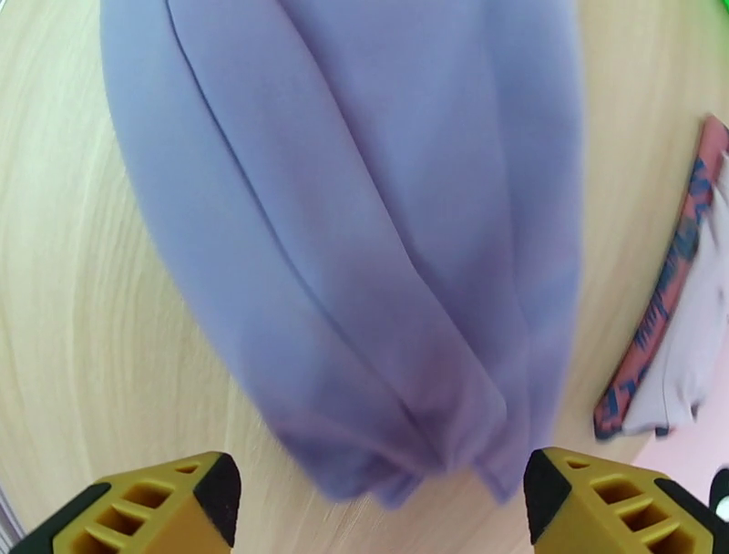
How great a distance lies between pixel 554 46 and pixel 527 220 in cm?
8.3

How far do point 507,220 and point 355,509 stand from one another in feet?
0.68

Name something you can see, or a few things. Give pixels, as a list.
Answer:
- cloth (364,228)

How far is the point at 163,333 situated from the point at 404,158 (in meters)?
0.12

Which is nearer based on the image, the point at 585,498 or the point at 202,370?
the point at 585,498

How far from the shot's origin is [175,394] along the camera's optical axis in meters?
0.16

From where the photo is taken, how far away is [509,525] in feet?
1.05

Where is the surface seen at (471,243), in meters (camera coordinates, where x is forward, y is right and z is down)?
(0.159, 0.040, -0.018)

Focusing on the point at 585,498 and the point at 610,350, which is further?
the point at 610,350

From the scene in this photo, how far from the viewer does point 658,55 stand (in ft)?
0.56

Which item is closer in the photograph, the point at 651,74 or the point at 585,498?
the point at 585,498

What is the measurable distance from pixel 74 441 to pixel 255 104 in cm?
20.8

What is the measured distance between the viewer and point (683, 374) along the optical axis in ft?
0.72

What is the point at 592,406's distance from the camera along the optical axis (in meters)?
0.27

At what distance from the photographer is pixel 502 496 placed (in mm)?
207

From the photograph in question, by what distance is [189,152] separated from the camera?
9.0cm

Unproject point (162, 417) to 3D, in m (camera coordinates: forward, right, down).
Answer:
(0.162, -0.109, 0.066)

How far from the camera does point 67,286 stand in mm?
125
